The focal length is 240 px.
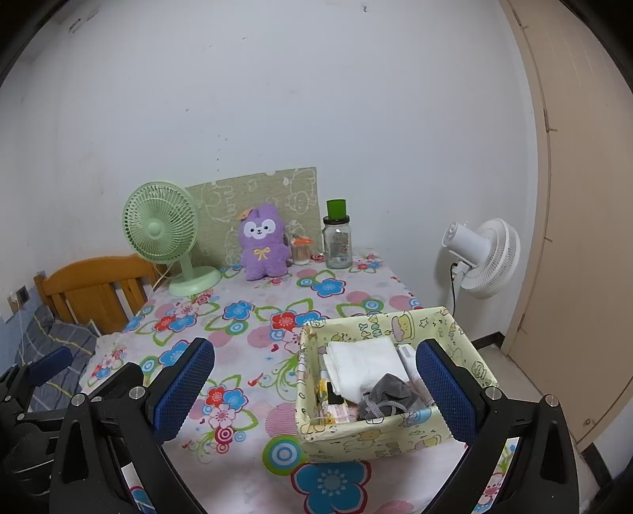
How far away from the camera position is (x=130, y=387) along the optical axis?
101 mm

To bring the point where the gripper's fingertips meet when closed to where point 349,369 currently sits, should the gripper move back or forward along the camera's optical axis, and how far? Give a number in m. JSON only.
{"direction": "forward", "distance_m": 0.113}

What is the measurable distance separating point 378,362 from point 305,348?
0.085 metres

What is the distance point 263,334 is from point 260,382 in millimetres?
119

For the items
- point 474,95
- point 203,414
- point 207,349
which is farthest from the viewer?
point 474,95

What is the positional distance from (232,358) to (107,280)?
760 millimetres

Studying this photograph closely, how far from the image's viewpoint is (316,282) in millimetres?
617

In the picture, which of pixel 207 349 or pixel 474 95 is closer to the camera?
pixel 207 349

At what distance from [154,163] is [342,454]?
0.880m

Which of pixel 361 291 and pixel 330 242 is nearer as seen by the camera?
pixel 361 291

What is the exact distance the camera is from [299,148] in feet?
2.198

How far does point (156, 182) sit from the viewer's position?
45.8 cm

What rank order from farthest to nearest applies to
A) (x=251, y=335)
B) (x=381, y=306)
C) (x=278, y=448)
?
(x=381, y=306) → (x=251, y=335) → (x=278, y=448)

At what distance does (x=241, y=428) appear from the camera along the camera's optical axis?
10.29 inches

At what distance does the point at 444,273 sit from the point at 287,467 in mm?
913

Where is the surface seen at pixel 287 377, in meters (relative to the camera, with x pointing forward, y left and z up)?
(0.343, 0.042, -0.161)

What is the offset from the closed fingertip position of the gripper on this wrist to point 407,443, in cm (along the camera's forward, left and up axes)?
(5.8, -9.2, -13.7)

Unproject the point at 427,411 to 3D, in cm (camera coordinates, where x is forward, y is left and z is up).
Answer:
(16.4, -9.4, -11.7)

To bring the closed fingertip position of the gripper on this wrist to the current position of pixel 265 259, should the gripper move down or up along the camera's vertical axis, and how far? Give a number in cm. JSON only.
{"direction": "up", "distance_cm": 6.7}

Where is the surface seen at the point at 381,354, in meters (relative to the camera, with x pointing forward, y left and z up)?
(0.269, -0.079, -0.098)

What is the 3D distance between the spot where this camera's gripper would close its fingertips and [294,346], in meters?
0.296

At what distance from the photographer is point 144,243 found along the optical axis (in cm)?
50.1

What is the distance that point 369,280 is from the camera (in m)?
0.605

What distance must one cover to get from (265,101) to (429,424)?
0.819 metres

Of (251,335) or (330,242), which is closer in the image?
(251,335)

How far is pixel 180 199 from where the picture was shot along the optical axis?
49.6 cm

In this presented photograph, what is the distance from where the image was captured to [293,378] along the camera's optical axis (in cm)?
34.1
